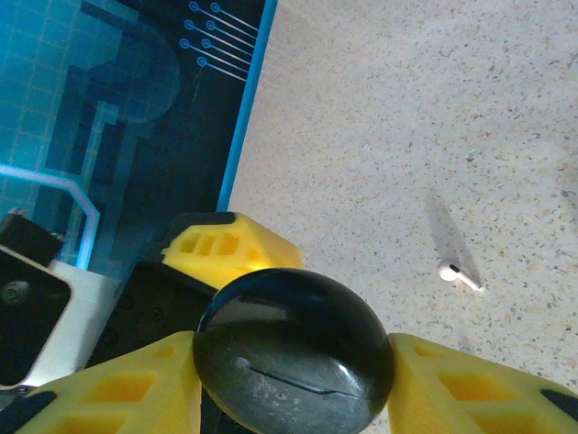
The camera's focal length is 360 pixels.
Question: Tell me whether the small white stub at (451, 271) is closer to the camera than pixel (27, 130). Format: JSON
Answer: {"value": true}

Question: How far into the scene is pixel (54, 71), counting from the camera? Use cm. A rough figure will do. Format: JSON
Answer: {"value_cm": 58}

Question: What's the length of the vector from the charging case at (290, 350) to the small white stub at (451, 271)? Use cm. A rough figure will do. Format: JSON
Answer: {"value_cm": 21}

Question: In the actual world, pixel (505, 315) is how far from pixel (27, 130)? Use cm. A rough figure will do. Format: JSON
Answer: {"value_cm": 69}

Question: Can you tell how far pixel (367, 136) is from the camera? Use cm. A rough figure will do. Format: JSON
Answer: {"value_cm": 38}

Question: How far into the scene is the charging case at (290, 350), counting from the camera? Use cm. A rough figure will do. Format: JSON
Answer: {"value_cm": 7}

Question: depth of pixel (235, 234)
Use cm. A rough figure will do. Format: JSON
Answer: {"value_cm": 14}

